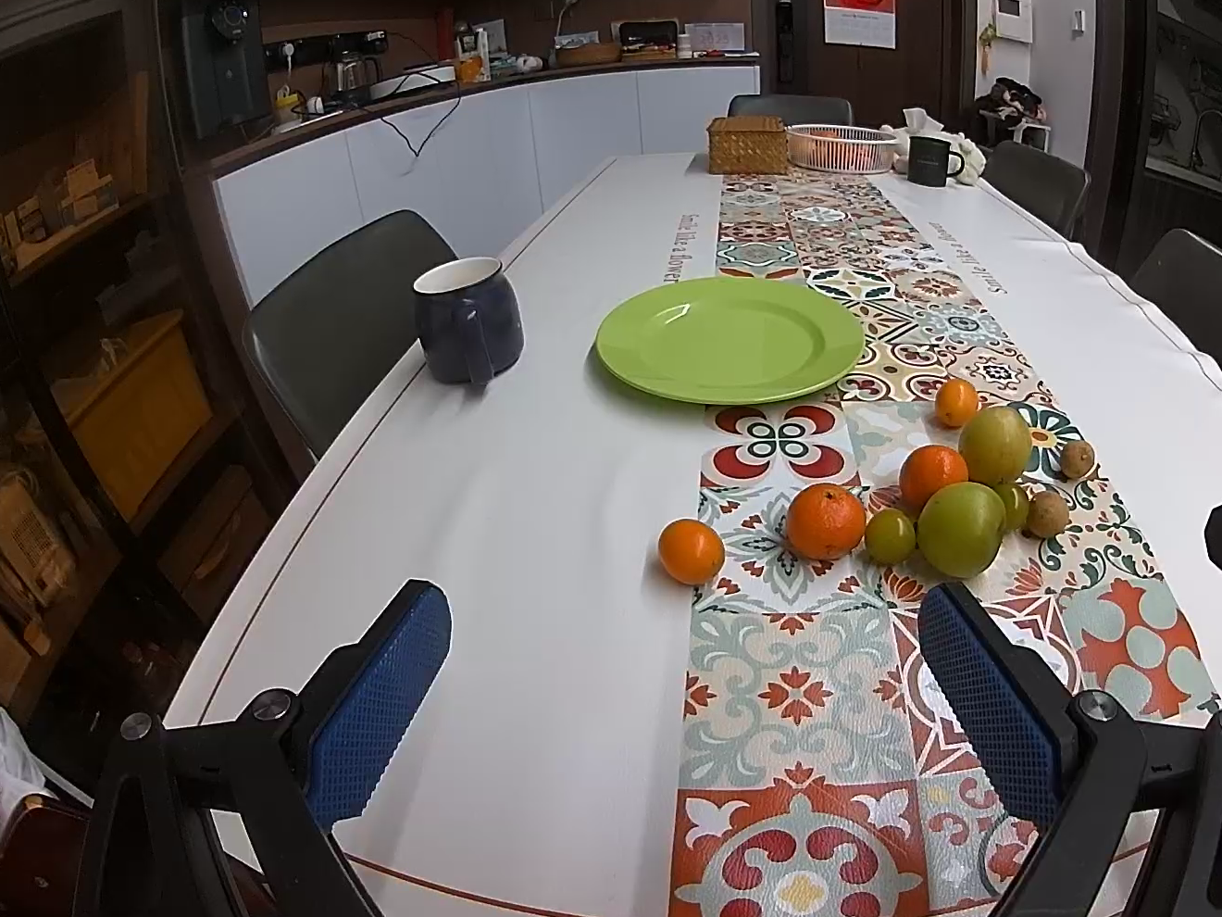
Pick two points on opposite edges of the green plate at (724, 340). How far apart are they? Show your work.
Actual span ~ 21.6 cm
Opposite edges: (596, 340), (863, 340)
Span in pixels = 863 - 596 = 267 px
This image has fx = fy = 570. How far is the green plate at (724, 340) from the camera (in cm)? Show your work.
Depth = focal length * actual span / span in pixels = 570 * 21.6 / 267 = 46.1 cm
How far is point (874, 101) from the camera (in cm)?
220.2
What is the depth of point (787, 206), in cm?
84.8
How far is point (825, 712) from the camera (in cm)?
22.0
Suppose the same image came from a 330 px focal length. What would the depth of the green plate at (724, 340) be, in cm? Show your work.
Depth = focal length * actual span / span in pixels = 330 * 21.6 / 267 = 26.7 cm
